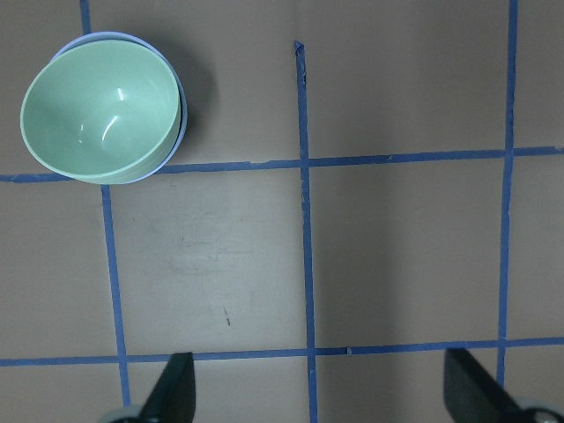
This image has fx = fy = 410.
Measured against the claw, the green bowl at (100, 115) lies left.
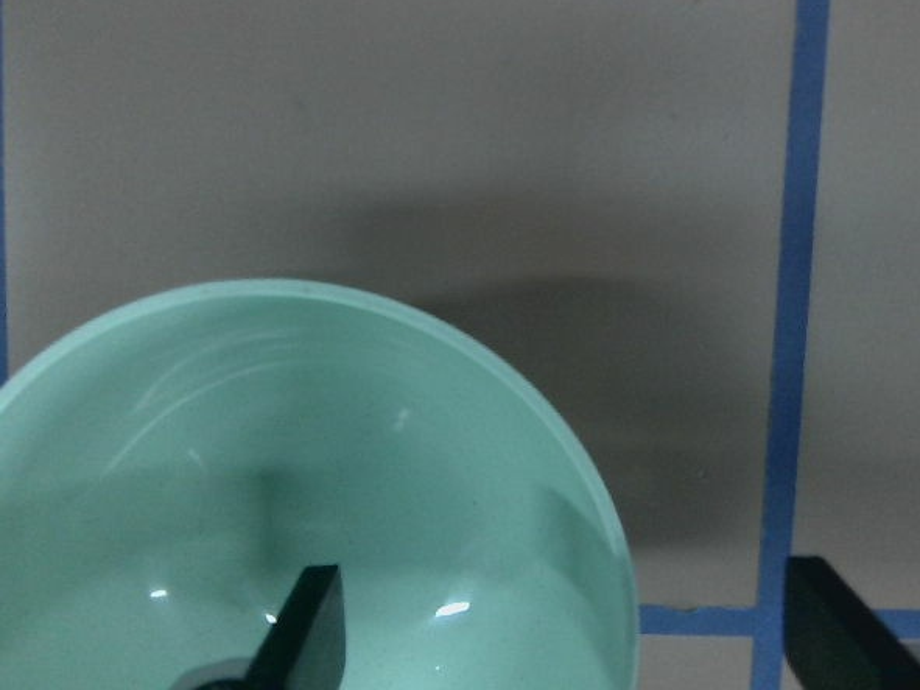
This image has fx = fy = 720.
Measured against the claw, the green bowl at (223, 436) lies left.
